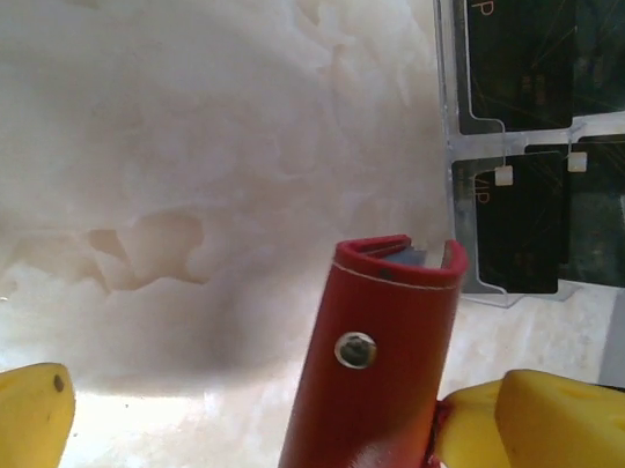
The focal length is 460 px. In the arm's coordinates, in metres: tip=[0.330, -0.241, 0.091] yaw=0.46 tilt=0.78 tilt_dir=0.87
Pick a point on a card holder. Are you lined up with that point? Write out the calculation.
Card holder: pixel (370, 394)
Going straight down, the gripper lands at: (285, 389)
Offset right in the picture ≈ 0.008 m
Offset up in the picture ≈ 0.001 m
Picture right, in the arm's axes = (cos(yaw), sin(yaw)) = (cos(0.46), sin(0.46)) = (0.896, 0.444)
Picture up, in the arm's axes = (-sin(yaw), cos(yaw)) = (-0.444, 0.896)
Move = offset right × picture right + offset up × picture up = 0.008 × (0.896, 0.444) + 0.001 × (-0.444, 0.896) = (0.007, 0.004) m
Goal = tip + move = (0.330, -0.241) + (0.007, 0.004) = (0.337, -0.237) m
Length of the move = √(0.007² + 0.004²) = 0.008 m
Lined up (within 0.02 m)? 0.008 < 0.02, so yes
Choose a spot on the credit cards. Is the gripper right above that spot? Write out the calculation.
Credit cards: pixel (544, 46)
Going straight down, the gripper lands at: (285, 389)
Offset right in the picture ≈ 0.189 m
Offset up in the picture ≈ 0.097 m
Picture right, in the arm's axes = (cos(yaw), sin(yaw)) = (cos(0.46), sin(0.46)) = (0.896, 0.444)
Picture up, in the arm's axes = (-sin(yaw), cos(yaw)) = (-0.444, 0.896)
Move = offset right × picture right + offset up × picture up = 0.189 × (0.896, 0.444) + 0.097 × (-0.444, 0.896) = (0.126, 0.171) m
Goal = tip + move = (0.330, -0.241) + (0.126, 0.171) = (0.456, -0.070) m
Length of the move = √(0.126² + 0.171²) = 0.212 m
Lined up (within 0.02 m)? 0.212 ≥ 0.02, so no
